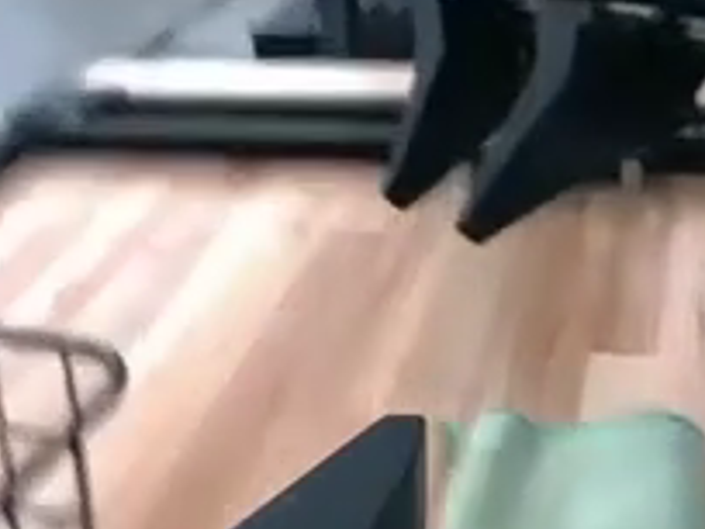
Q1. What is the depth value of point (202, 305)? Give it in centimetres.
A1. 60.7 centimetres

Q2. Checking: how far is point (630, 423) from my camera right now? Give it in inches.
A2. 18.5 inches

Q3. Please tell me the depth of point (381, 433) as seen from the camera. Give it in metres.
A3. 0.099 metres

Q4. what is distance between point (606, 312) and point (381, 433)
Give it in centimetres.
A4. 47.2 centimetres

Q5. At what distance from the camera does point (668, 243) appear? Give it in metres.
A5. 0.612 metres

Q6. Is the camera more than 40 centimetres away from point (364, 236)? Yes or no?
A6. Yes

